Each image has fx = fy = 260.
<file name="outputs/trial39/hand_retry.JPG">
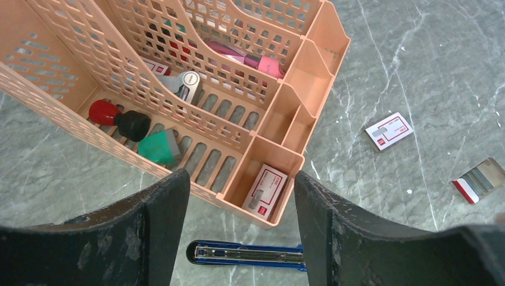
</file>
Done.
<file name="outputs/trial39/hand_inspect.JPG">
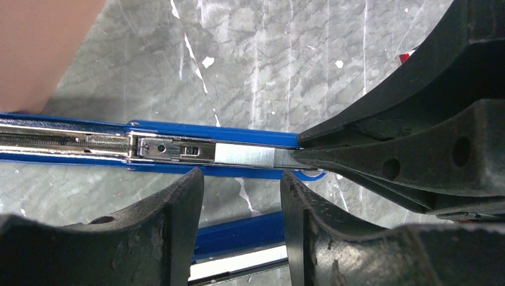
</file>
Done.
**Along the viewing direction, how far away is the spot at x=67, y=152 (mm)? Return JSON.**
{"result_mm": 132}

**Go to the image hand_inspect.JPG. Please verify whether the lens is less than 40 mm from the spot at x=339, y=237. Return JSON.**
{"result": false}

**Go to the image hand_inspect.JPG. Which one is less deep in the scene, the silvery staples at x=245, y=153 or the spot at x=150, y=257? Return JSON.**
{"result": "spot at x=150, y=257"}

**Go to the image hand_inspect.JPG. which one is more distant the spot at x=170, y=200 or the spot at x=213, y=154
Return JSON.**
{"result": "spot at x=213, y=154"}

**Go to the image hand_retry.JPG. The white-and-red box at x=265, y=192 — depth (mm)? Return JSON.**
{"result_mm": 343}

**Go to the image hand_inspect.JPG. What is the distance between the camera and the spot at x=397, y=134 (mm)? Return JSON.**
{"result_mm": 119}

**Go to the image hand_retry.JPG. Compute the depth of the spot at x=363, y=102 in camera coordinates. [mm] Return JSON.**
{"result_mm": 421}

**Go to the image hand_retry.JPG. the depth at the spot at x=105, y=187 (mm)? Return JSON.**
{"result_mm": 350}

